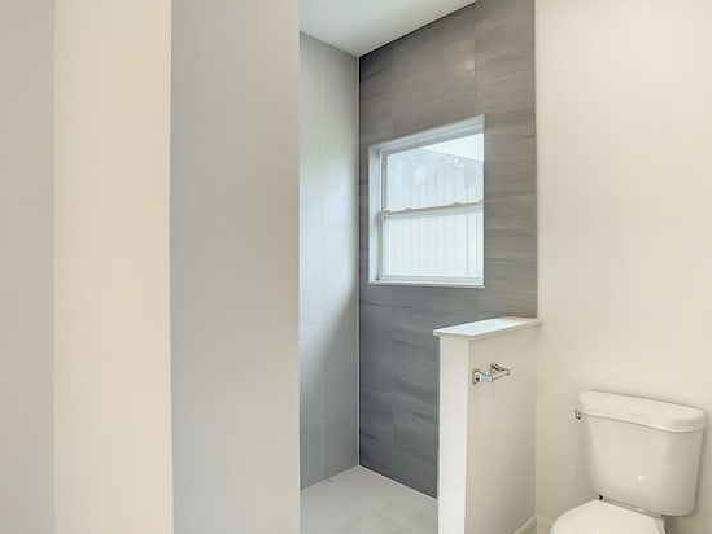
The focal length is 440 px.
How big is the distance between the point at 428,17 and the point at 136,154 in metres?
2.27

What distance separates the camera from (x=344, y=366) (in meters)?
2.81

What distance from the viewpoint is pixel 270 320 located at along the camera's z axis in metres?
0.59

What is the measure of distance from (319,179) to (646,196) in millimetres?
1674

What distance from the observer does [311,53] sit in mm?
2584

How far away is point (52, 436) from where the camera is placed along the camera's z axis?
854 mm

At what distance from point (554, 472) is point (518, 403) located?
401mm

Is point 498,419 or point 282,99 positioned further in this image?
point 498,419

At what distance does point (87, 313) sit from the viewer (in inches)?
28.2

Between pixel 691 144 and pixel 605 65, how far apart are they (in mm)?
487

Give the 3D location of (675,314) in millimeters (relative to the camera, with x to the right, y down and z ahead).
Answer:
(1220, 181, 1644)

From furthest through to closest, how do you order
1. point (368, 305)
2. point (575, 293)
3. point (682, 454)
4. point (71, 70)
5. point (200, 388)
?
point (368, 305) > point (575, 293) > point (682, 454) > point (71, 70) > point (200, 388)

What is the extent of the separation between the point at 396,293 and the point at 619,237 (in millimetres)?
1237

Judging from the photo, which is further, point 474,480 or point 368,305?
point 368,305

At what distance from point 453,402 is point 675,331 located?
90 centimetres

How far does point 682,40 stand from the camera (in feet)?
5.26

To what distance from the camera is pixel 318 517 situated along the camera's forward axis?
231cm

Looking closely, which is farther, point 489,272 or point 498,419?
point 489,272

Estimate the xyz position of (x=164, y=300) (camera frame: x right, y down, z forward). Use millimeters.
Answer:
(-219, 38, 514)

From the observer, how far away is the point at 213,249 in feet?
1.76

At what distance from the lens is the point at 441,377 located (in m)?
1.68

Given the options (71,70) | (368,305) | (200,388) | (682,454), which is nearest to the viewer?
(200,388)

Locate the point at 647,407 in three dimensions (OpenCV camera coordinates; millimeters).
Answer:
(1094, 526, 1622)
